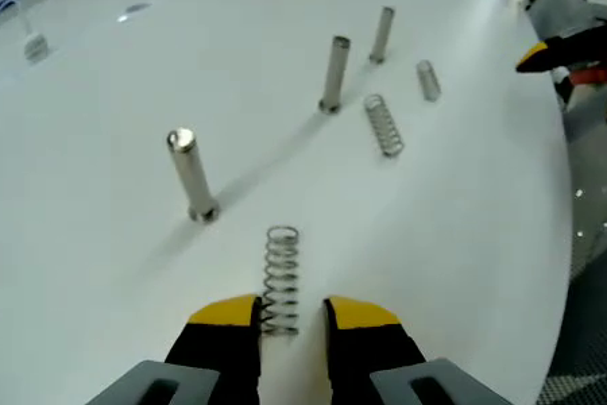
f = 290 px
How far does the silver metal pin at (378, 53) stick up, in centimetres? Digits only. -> 6
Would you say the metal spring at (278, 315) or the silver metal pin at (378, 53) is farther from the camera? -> silver metal pin
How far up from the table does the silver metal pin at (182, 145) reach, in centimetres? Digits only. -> 6
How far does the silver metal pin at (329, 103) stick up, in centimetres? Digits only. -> 6
